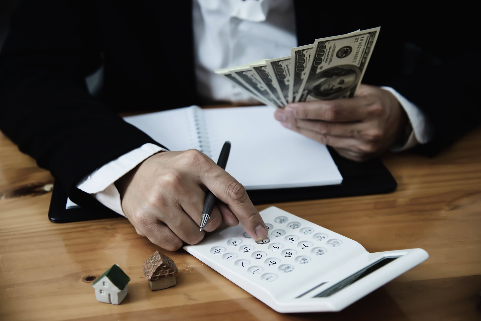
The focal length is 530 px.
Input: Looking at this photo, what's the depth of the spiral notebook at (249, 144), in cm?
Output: 52.8 centimetres
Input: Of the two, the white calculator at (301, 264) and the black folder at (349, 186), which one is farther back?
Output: the black folder
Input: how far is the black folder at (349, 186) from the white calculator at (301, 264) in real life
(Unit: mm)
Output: 129 millimetres
